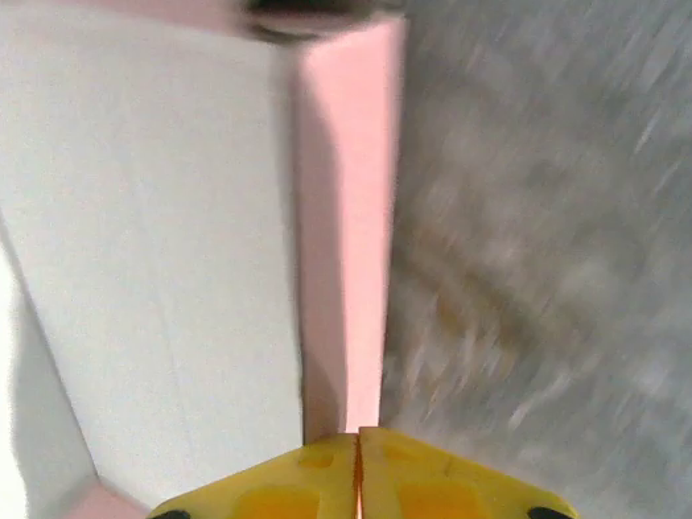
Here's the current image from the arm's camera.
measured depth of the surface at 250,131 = 9.0 centimeters
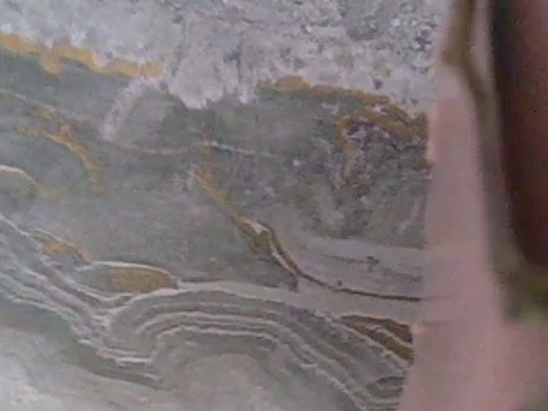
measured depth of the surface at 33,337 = 12.2 centimeters
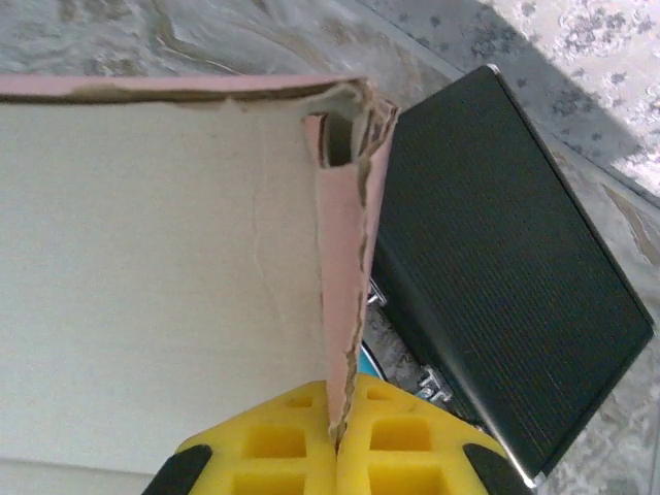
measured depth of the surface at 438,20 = 40.1 centimeters
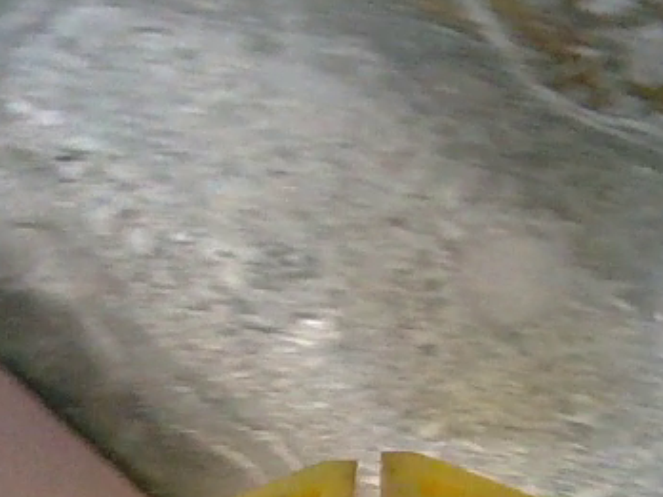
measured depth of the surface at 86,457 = 11.9 centimeters
